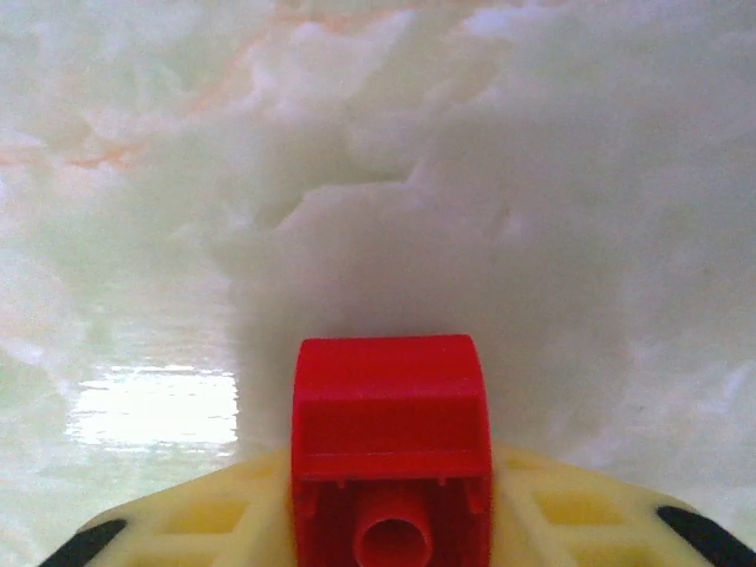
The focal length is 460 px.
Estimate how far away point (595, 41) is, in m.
0.08
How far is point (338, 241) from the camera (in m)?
0.09
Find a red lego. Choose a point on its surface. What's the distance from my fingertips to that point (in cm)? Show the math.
Where the fingertips would meet: at (390, 464), depth ≈ 9.3 cm
Red lego: at (392, 473), depth ≈ 7.2 cm
Forward = object depth - fingertip depth = 7.2 - 9.3 = -2.1 cm
Right of the fingertips ≈ 0.0 cm
Down from the fingertips ≈ -0.7 cm
Total distance = √(forward² + right² + down²) = √((-2.1)² + 0.0² + (-0.7)²) = 2.2 cm
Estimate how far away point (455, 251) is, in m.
0.09
